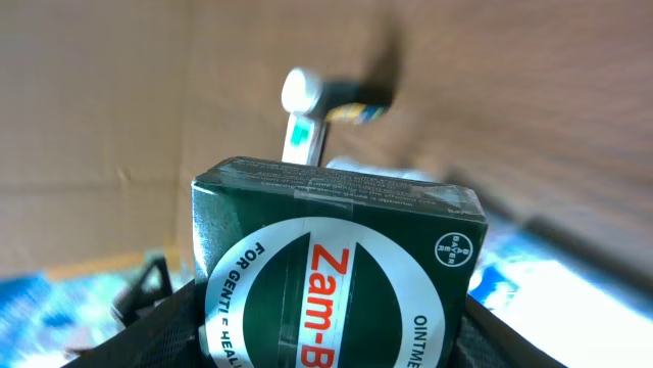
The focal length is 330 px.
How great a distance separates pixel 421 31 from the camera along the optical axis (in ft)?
1.029

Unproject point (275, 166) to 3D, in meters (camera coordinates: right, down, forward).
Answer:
(-0.013, -0.004, 0.089)

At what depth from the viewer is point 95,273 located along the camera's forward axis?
85.2 cm

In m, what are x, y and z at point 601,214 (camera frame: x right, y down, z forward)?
(0.186, 0.021, 0.219)

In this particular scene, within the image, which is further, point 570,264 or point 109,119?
point 109,119

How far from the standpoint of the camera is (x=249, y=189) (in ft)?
0.226

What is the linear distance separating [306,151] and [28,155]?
656 millimetres

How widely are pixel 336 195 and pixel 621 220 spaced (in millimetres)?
238

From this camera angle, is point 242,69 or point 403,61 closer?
point 403,61

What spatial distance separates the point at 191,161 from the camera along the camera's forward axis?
2.593ft

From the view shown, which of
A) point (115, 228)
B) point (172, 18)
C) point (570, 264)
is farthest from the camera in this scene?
point (115, 228)

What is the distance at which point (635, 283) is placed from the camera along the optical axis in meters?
0.208

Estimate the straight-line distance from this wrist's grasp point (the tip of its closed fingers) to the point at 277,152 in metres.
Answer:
0.430

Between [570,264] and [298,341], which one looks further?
[570,264]

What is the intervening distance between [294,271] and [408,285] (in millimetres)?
24

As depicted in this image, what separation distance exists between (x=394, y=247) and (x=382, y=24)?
1.107ft

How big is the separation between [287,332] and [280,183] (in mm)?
34

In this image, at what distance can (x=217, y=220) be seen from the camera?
0.071 metres

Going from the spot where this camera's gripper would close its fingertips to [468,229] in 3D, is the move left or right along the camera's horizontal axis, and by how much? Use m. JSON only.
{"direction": "right", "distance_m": 0.029}

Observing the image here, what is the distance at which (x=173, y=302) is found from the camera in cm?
7.5

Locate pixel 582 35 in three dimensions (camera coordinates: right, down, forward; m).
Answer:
(0.176, -0.100, 0.223)

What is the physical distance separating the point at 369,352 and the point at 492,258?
0.754ft

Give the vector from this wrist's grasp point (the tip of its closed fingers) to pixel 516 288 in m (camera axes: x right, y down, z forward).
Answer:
(0.148, 0.046, 0.157)

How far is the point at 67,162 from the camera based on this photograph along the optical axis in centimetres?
72.6

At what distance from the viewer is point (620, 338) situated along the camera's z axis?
212 millimetres

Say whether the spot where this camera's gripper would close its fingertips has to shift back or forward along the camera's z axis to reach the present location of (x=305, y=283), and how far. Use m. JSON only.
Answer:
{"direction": "back", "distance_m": 0.023}

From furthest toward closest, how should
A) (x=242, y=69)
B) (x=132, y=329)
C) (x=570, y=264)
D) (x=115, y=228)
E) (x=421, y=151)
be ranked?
(x=115, y=228), (x=242, y=69), (x=421, y=151), (x=570, y=264), (x=132, y=329)
